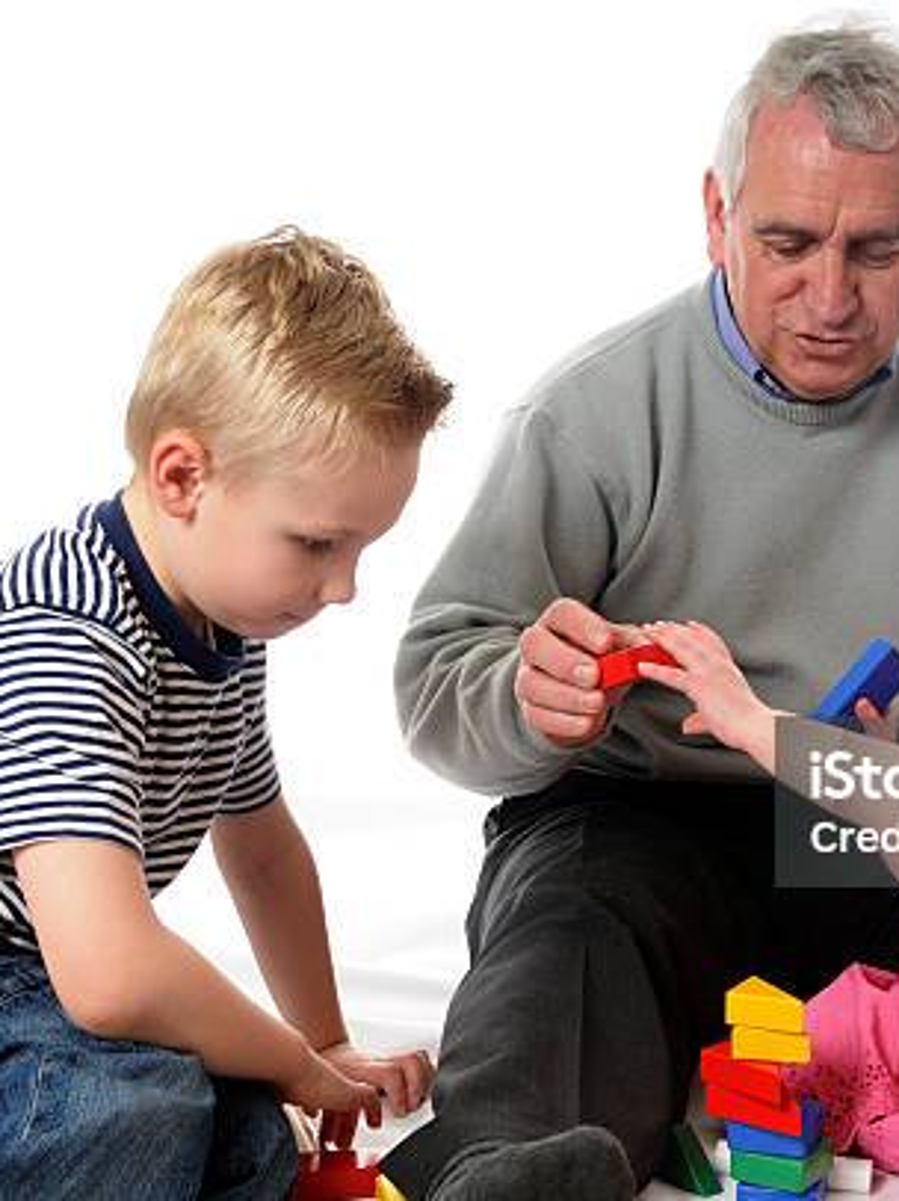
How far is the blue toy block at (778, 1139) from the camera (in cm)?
179.4
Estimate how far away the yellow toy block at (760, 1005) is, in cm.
177.8
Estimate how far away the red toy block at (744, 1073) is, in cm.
180.5
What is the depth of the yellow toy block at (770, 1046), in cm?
178.2
